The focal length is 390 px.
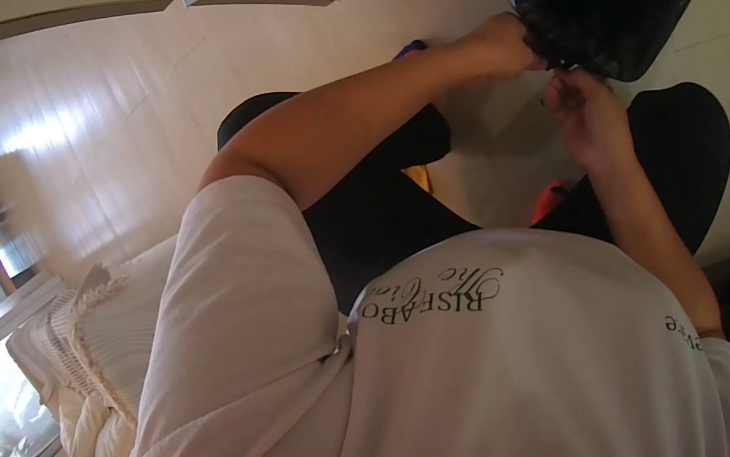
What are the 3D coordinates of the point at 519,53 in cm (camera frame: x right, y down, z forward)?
(14.3, -15.8, 31.4)

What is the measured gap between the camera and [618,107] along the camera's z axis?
12.02 inches

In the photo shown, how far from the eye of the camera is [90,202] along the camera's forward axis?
1328 mm

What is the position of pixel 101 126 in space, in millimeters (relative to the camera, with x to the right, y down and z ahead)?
(-886, -336, 1071)

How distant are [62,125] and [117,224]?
0.466 metres

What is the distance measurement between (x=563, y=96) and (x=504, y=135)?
0.314 meters

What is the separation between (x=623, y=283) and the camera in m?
0.206

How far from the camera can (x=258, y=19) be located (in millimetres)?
750

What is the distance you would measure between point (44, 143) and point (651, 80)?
2.067 meters

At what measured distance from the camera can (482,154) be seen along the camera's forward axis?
0.722 m

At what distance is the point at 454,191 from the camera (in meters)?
0.779

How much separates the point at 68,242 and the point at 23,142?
0.567 meters

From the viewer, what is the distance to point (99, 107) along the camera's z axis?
1.034 m

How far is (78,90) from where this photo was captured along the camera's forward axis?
3.348 feet

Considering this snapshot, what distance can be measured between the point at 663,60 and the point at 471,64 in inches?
19.15

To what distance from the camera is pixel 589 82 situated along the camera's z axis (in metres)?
0.320

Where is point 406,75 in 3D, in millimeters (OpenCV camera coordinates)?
(34, -123, 297)
